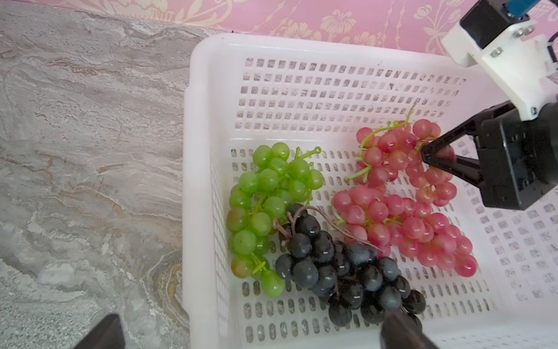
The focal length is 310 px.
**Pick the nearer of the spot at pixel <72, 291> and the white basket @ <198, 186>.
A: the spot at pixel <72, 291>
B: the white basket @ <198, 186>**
B

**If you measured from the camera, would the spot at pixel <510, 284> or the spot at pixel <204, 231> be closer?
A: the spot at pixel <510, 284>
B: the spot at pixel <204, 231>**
B

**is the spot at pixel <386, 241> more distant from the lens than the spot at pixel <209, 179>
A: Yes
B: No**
A

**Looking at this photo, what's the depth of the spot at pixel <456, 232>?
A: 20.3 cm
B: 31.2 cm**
B

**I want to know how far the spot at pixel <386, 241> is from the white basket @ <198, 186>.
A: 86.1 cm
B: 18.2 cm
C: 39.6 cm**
B

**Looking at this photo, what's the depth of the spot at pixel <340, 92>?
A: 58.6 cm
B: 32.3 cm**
B

